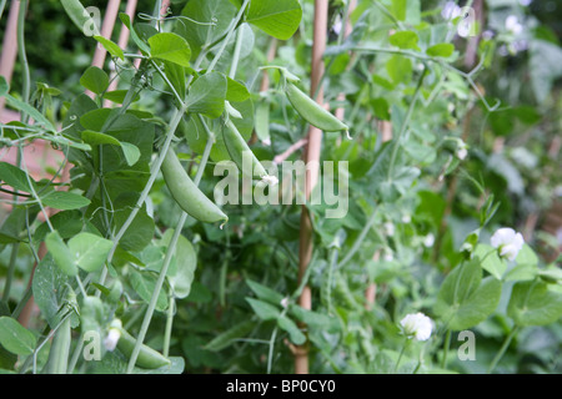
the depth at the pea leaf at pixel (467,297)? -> about 779 mm
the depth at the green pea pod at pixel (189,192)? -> about 588 mm
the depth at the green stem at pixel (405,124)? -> about 828 mm
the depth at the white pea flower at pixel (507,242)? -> about 752 mm
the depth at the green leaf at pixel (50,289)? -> about 585 mm
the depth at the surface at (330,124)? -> about 622 mm
